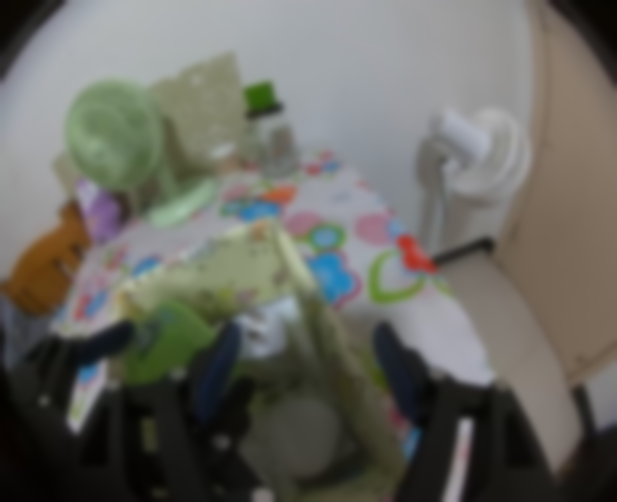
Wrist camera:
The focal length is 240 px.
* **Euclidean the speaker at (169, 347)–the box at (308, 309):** 0.090 meters
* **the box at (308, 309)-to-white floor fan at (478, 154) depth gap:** 0.279 meters
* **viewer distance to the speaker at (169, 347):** 0.122 meters
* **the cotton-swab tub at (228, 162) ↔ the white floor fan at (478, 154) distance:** 0.572 meters
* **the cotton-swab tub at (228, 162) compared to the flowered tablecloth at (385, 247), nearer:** the flowered tablecloth
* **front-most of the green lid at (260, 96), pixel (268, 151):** the green lid at (260, 96)
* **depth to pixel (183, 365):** 0.117 meters
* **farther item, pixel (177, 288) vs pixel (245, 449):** pixel (177, 288)
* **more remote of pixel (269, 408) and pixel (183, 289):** pixel (183, 289)
